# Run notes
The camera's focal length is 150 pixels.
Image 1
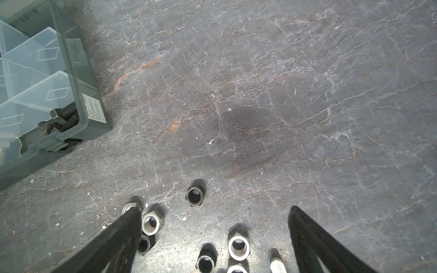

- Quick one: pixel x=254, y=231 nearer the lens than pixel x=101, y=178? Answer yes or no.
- Yes.
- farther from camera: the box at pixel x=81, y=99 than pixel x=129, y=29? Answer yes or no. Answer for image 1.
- No.
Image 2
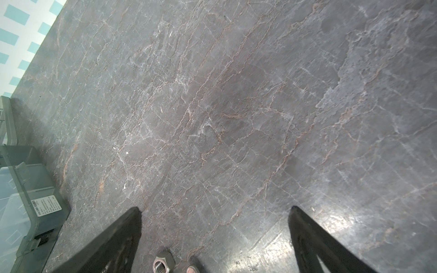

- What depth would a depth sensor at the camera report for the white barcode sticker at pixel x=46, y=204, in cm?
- Around 26.0 centimetres.
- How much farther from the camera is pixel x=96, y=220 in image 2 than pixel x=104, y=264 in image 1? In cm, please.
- 18.5 centimetres.
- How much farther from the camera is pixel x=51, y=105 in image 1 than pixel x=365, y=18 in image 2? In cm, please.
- 7.9 centimetres.
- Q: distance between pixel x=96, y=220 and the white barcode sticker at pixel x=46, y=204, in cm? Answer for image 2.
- Around 9.5 centimetres.
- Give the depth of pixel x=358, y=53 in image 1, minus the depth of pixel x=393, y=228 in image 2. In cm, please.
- 7.5 centimetres.
